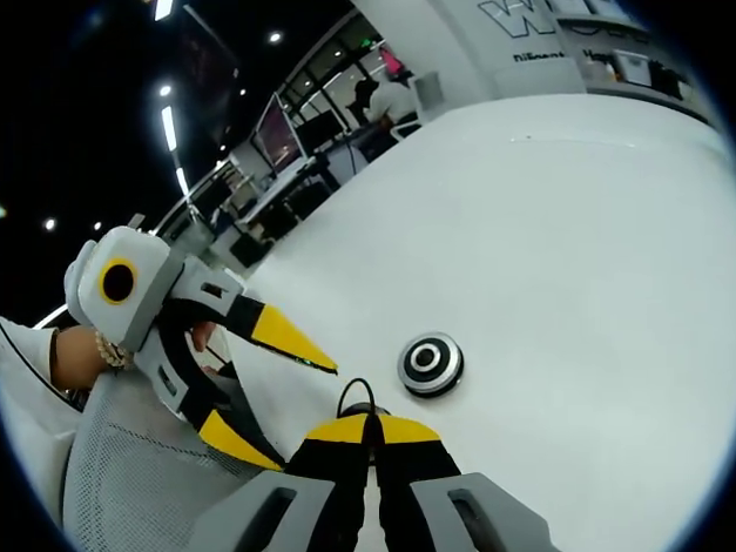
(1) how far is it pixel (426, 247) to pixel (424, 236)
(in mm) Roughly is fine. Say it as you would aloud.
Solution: twenty-one millimetres
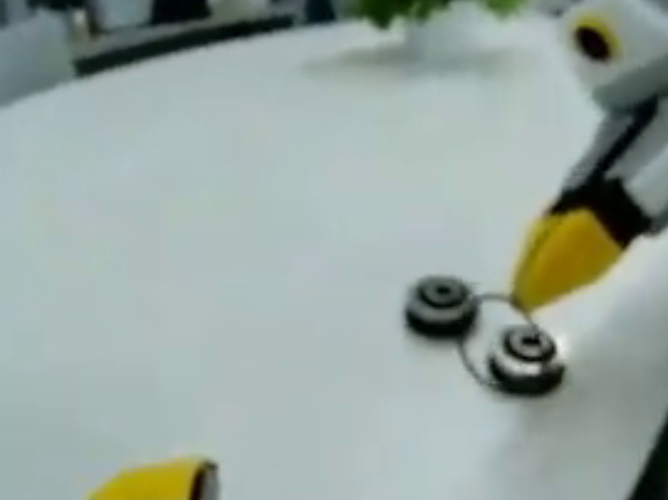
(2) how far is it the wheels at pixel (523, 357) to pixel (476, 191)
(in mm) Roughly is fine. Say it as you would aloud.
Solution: two hundred thirty-four millimetres
